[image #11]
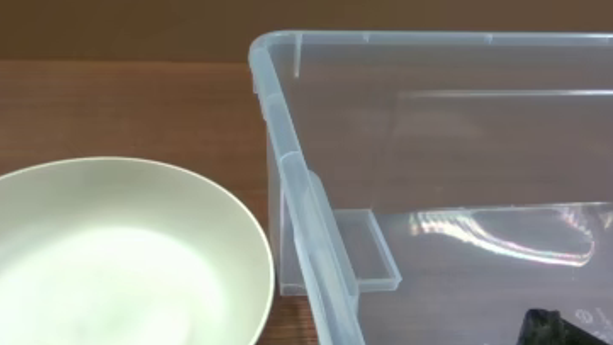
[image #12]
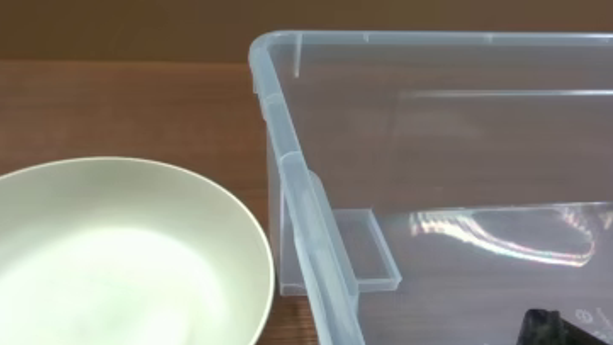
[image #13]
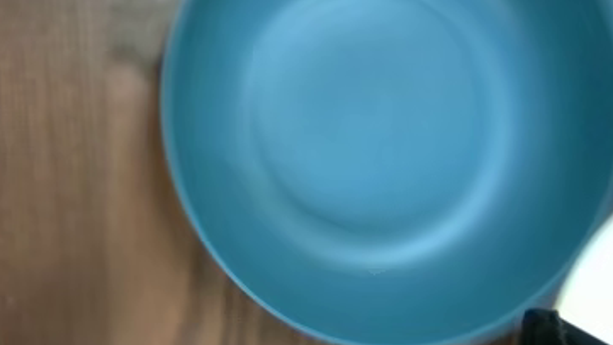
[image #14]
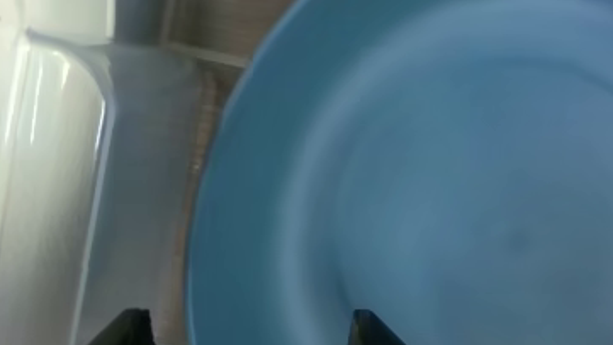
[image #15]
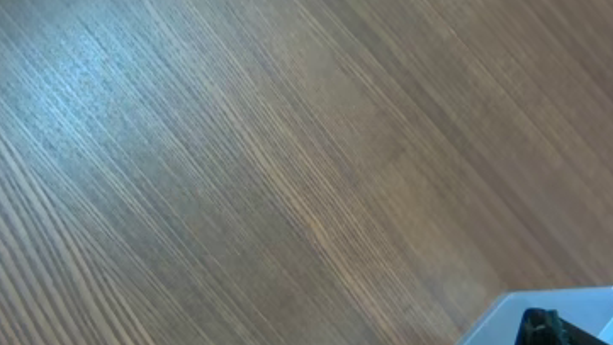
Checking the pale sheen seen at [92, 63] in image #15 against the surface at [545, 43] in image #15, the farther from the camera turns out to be the surface at [545, 43] in image #15.
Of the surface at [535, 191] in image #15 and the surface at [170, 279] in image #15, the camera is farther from the surface at [535, 191] in image #15.
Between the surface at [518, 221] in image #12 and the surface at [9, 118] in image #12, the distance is 16.9 in.
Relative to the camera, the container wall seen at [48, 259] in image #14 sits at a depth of 7.4 in.
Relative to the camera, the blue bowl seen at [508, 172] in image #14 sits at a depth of 7.4 in.
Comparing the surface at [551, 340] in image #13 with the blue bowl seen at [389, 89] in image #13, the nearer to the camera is the surface at [551, 340] in image #13.
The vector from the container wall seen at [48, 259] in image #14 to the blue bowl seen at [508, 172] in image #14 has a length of 6.3 in.
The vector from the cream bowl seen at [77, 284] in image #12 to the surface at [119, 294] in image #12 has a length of 1.1 in.
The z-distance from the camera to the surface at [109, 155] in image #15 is 13.9 in.
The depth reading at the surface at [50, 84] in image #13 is 9.1 in.
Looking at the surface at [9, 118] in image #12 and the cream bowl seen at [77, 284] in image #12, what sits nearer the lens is the cream bowl seen at [77, 284] in image #12.
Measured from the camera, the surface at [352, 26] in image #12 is 23.8 in away.
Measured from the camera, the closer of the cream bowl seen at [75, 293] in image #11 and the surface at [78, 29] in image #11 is the cream bowl seen at [75, 293] in image #11.
